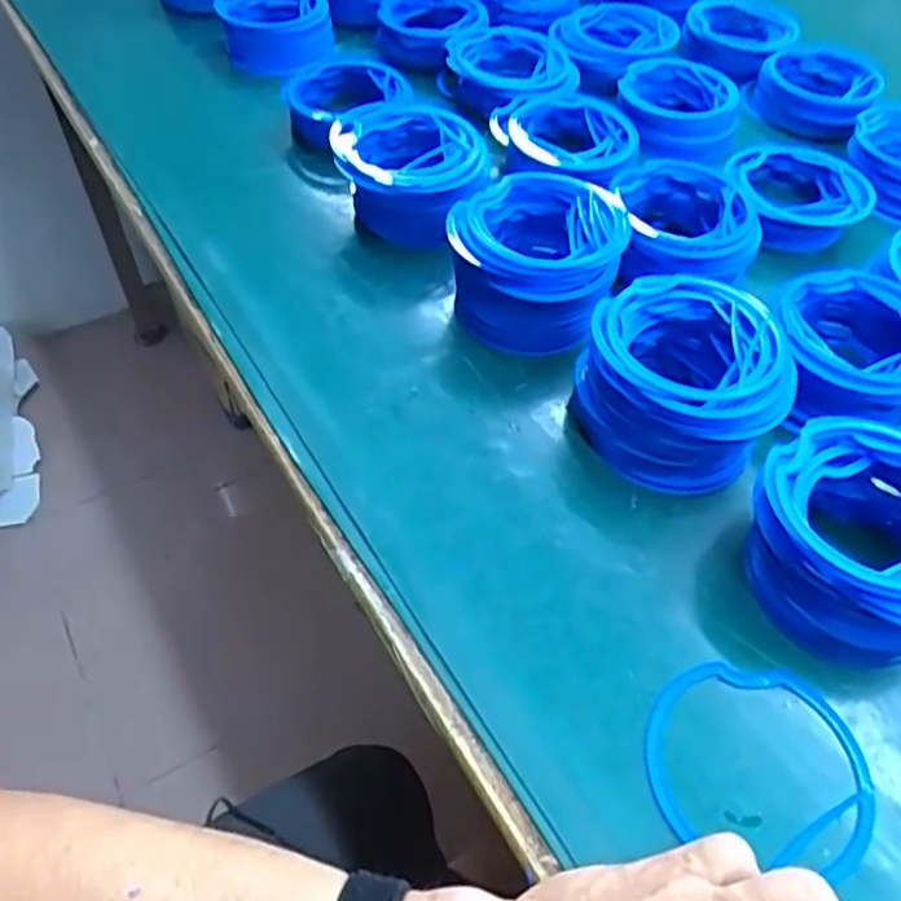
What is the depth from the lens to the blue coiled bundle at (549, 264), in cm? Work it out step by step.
Edge pixels: (446, 235), (631, 235)
Real size across the view ~ 11.8 cm
Size in the image = 631 - 446 = 185 px
Focal length ~ 780 px
Distance from the camera = focal length * real size / size in the image = 780 * 11.8 / 185 = 49.8 cm
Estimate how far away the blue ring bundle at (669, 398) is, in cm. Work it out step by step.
Edge pixels: (572, 385), (796, 385)
Real size across the view ~ 12.6 cm
Size in the image = 796 - 572 = 224 px
Distance from the camera = focal length * real size / size in the image = 780 * 12.6 / 224 = 43.9 cm
